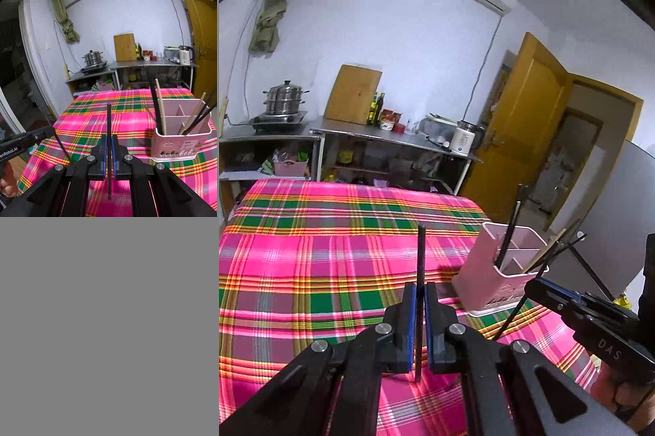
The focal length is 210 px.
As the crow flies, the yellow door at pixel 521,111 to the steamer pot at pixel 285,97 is 171.5 cm.
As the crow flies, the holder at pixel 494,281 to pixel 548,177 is 389.7 cm.
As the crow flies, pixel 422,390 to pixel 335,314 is 16.4 cm.
